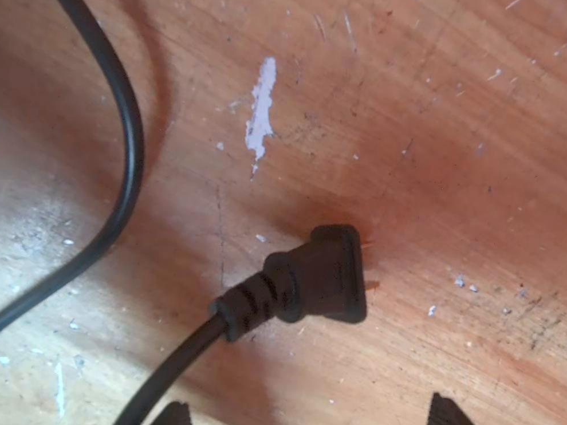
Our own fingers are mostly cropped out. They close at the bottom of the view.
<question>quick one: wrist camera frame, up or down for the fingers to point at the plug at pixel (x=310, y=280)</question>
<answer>Up.</answer>
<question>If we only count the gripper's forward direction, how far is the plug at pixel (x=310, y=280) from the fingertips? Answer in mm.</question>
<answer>29 millimetres.</answer>
